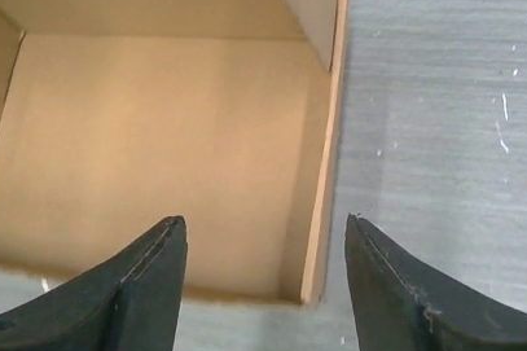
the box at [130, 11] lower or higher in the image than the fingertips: Higher
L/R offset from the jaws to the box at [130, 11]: Left by 93 millimeters
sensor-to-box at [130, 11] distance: 348 millimeters
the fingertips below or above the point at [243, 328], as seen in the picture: Above
